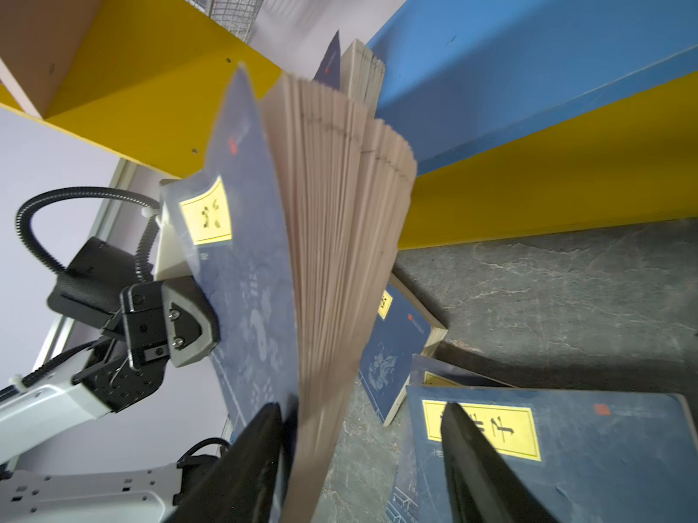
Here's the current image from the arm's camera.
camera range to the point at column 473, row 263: 12.2 inches.
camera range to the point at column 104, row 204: 24.3 inches.
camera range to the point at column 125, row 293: 9.3 inches.
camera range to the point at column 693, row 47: 3.8 inches.
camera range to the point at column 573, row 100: 5.0 inches.
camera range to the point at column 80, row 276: 10.7 inches.
